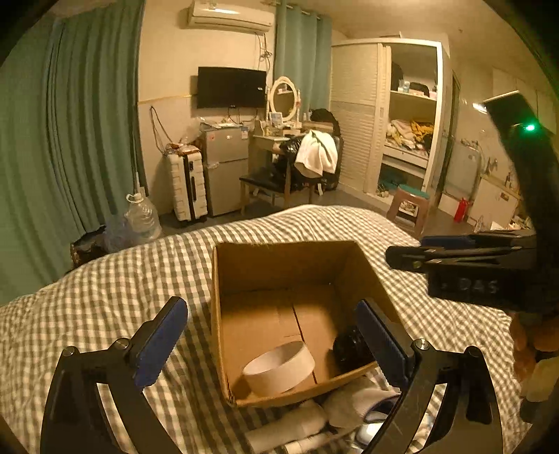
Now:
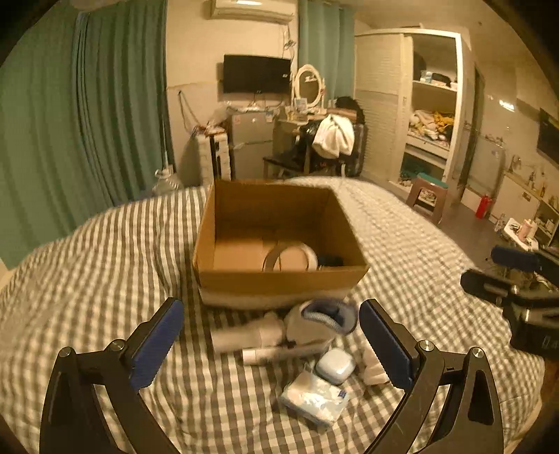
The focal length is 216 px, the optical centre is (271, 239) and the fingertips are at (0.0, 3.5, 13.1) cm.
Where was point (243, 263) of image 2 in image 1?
[259, 340]
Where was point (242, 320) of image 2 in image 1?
[276, 413]
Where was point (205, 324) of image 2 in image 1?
[234, 424]
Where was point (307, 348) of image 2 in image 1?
[352, 429]
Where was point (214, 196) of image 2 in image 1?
[217, 261]
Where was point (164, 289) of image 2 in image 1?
[175, 390]
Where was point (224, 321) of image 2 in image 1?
[255, 416]
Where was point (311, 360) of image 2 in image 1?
[351, 433]
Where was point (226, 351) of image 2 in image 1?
[266, 449]
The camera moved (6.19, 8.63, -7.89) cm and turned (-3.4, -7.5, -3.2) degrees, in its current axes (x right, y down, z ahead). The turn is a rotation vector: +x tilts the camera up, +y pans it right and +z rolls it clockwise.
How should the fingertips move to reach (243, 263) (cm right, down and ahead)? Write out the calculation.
Same point in image 1: (259, 340)
Lens distortion: too large to triangulate
Depth by eye ~ 36.7 cm
Right of the camera = (x - centre x) * depth / focal length = (243 - 271) * 36.7 / 216 = -4.8 cm
Down from the camera = (y - centre y) * depth / focal length = (263 - 239) * 36.7 / 216 = 4.1 cm
Offset = (right, down, depth) - fingertips = (-4.8, 4.1, 36.7) - (0.0, 3.5, 13.1) = (-4.8, 0.6, 23.6) cm
Between the fingers? no
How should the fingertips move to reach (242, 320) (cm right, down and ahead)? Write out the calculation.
Same point in image 1: (276, 413)
Lens distortion: too large to triangulate
Depth by eye ~ 29.5 cm
Right of the camera ~ -4.2 cm
Down from the camera ~ 11.8 cm
Offset = (right, down, depth) - fingertips = (-4.2, 11.8, 29.5) - (0.0, 3.5, 13.1) = (-4.2, 8.3, 16.4) cm
Between the fingers? no
